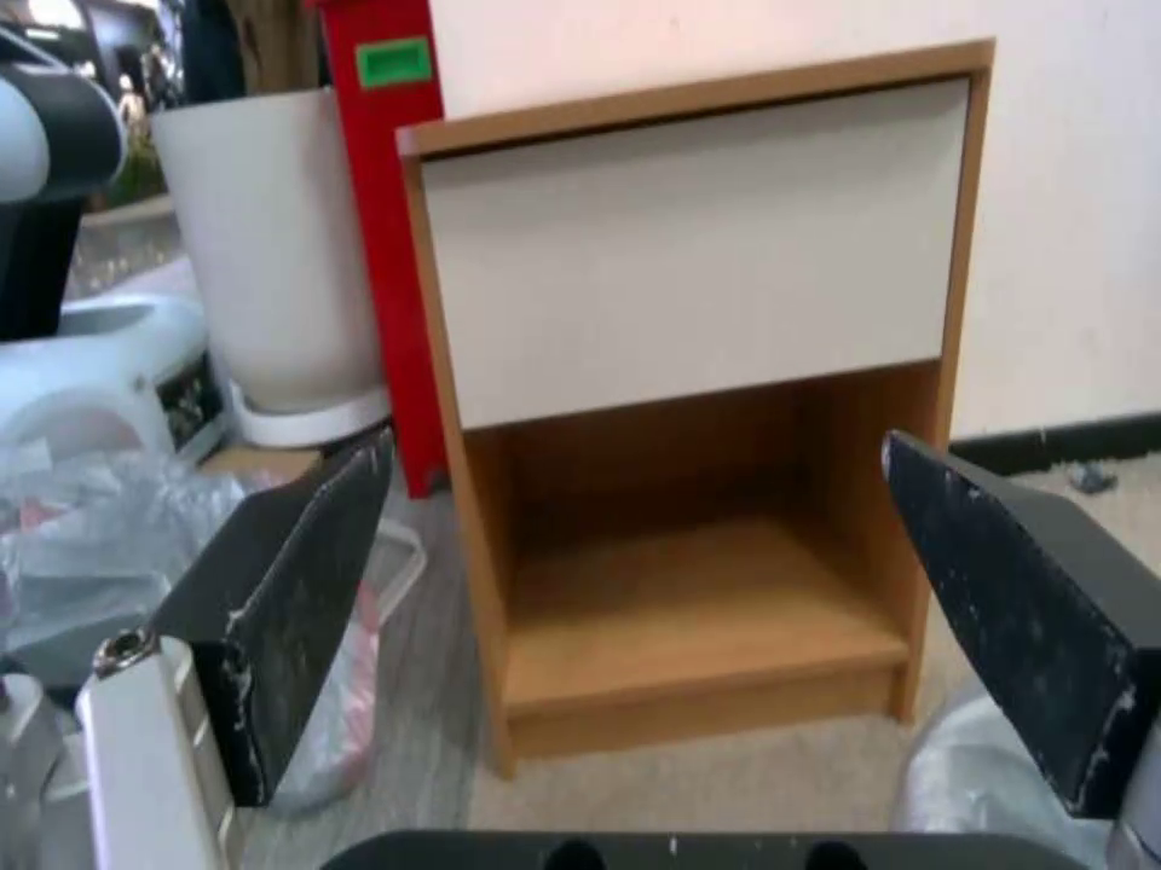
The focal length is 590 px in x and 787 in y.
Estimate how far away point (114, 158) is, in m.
1.075
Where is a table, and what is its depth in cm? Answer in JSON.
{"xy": [697, 243], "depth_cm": 40.8}
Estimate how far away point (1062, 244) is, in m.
0.753
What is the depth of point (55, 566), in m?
0.533
